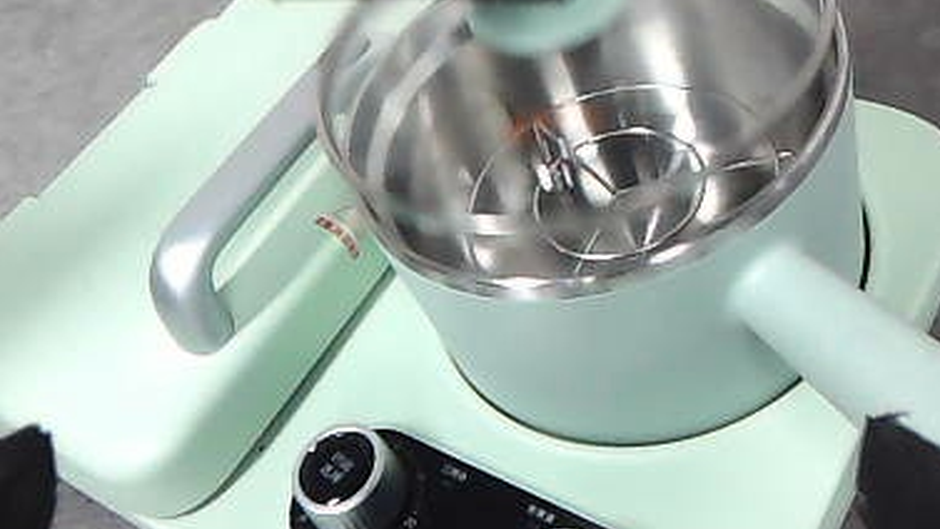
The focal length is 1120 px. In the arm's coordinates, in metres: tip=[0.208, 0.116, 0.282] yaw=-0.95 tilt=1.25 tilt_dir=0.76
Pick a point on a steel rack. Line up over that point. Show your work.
Steel rack: at (599, 180)
Spot straight below the gripper: below the picture
Error right in the picture ≈ -0.003 m
Error up in the picture ≈ 0.193 m
Picture right, in the arm's axes = (cos(yaw), sin(yaw)) = (cos(-0.95), sin(-0.95)) = (0.582, -0.813)
Picture up, in the arm's axes = (-sin(yaw), cos(yaw)) = (0.813, 0.582)
Move = error right · picture right + error up · picture up = -0.003 · (0.582, -0.813) + 0.193 · (0.813, 0.582) = (0.155, 0.115) m
Target = tip + move = (0.208, 0.116) + (0.155, 0.115) = (0.363, 0.231) m
Length of the move = √(0.155² + 0.115²) = 0.193 m
Already lined up (within 0.02 m)? 0.193 ≥ 0.02, so no
